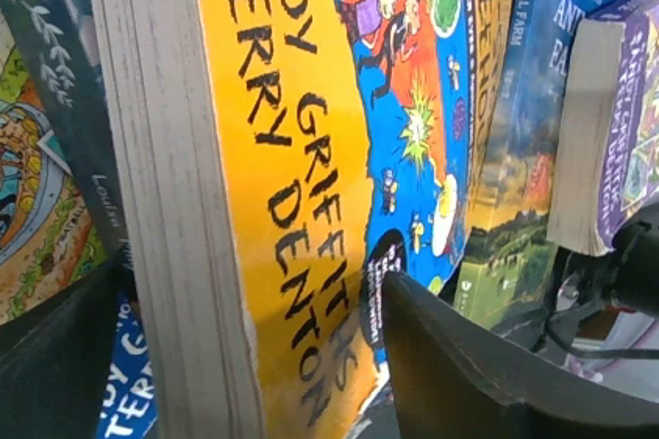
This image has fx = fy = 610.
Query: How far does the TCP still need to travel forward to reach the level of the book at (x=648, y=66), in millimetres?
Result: 182 millimetres ahead.
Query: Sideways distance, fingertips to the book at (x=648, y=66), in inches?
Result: Should be 8.0 inches to the right.
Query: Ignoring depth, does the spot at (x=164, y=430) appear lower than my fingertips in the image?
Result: Yes.
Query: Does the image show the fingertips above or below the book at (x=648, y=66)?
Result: The fingertips appear below the book at (x=648, y=66) in the image.
